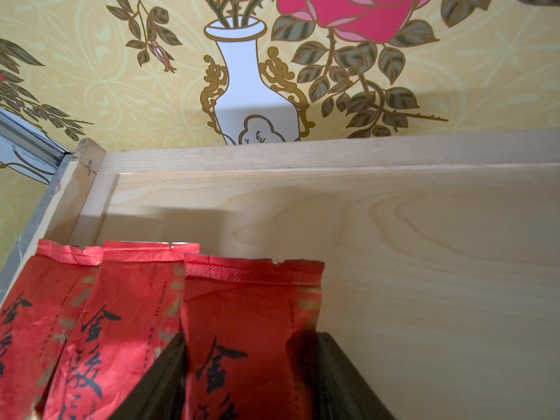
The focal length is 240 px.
Prompt: How far do I shift left or right to line up with the red sachet at pixel (37, 316), in centimeters?
Response: 10.5 centimeters to the left.

Prompt: How far ahead along the tool axis is the red sachet at pixel (37, 316) from the TCP, in centimeters?
Response: 2.0 centimeters.

